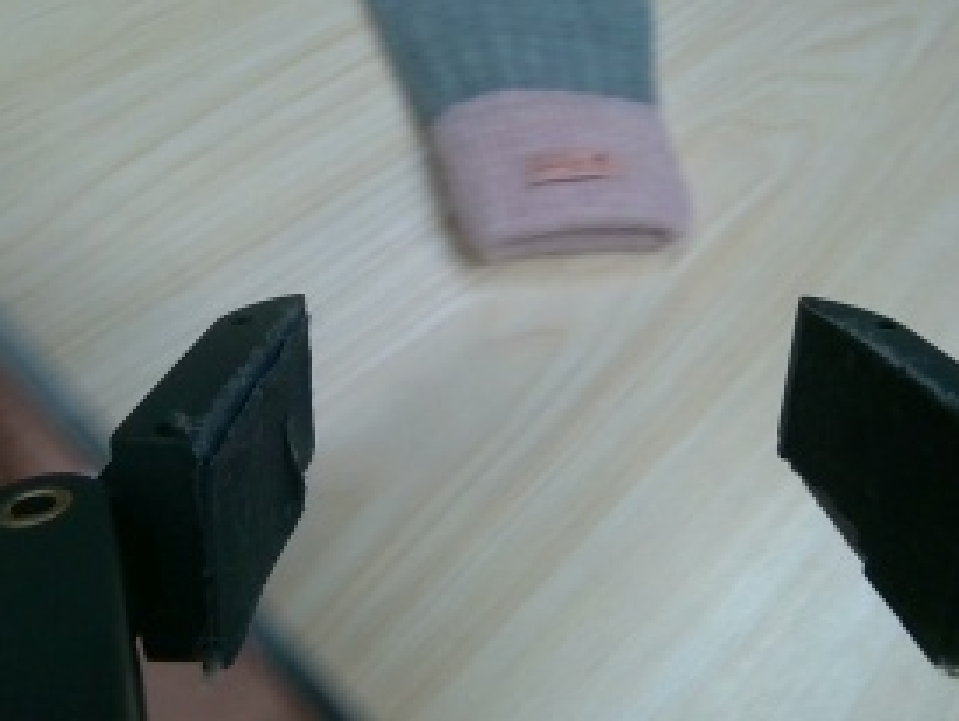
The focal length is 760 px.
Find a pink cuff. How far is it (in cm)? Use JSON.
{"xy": [561, 183], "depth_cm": 24.0}
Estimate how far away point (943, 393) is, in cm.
7.5
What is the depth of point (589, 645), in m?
0.202
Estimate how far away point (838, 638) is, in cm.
21.6
